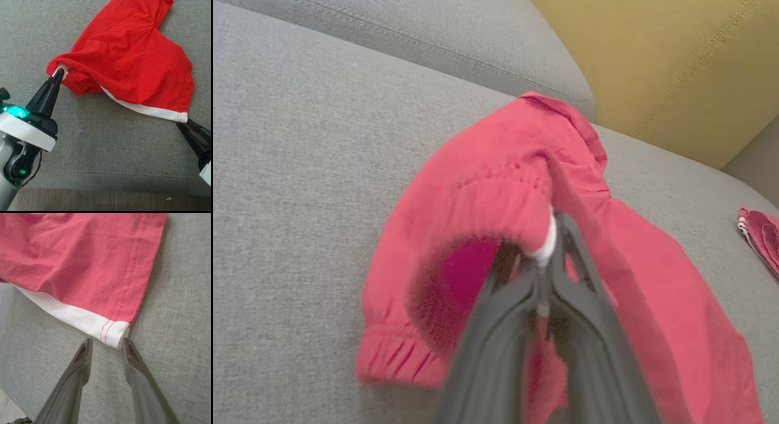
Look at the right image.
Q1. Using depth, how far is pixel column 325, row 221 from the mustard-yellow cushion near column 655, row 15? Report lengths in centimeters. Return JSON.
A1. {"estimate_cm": 68.0}

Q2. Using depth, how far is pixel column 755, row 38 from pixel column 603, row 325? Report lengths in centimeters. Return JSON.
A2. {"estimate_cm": 72.6}

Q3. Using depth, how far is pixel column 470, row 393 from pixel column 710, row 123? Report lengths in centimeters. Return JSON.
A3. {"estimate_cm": 79.2}

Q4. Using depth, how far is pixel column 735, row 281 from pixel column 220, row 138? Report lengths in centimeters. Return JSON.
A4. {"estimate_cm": 39.0}

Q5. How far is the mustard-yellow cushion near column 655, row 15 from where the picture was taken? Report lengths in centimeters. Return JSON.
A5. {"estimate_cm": 69.6}

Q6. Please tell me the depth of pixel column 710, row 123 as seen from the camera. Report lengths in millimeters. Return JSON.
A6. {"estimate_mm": 735}

